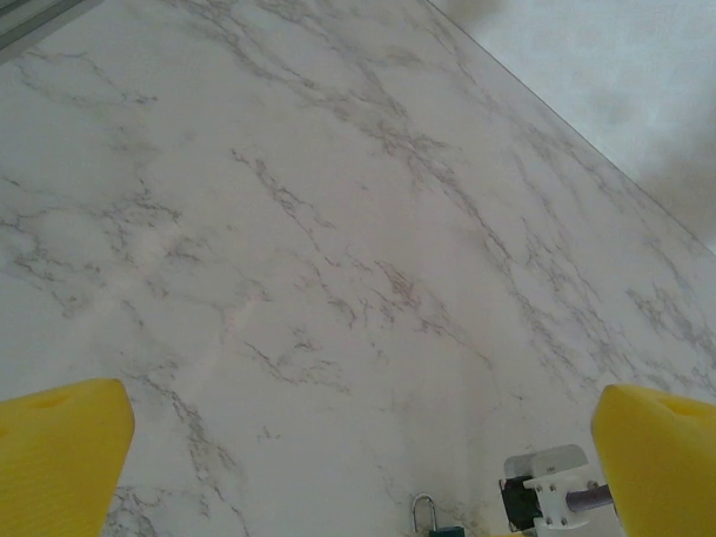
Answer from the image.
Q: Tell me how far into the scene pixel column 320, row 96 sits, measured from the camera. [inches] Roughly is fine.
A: 16 inches
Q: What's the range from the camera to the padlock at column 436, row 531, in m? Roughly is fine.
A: 0.31 meters
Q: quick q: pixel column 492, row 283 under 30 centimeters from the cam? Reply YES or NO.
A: NO
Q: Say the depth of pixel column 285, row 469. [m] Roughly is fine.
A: 0.29 meters
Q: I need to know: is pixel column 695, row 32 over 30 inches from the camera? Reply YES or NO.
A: NO
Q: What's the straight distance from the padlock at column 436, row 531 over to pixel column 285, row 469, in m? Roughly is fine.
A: 0.11 meters
